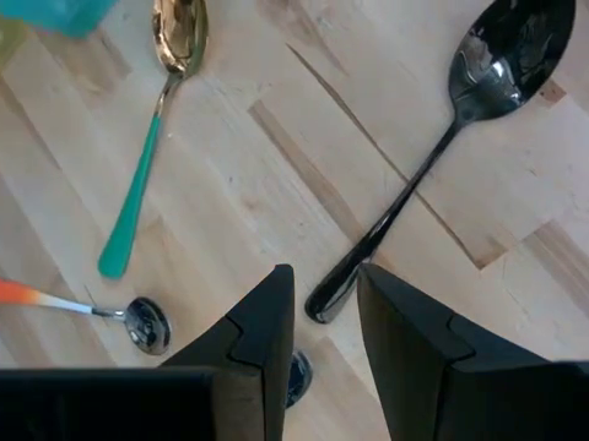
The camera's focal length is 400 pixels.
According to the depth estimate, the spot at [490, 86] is 7.6 in from the camera.
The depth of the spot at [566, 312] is 7.7 in.
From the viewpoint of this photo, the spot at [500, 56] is 7.4 in away.
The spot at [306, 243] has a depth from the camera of 9.2 in.
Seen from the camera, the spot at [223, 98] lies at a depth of 9.8 in.
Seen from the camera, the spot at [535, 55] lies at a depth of 7.2 in.
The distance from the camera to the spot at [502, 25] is 7.3 in.
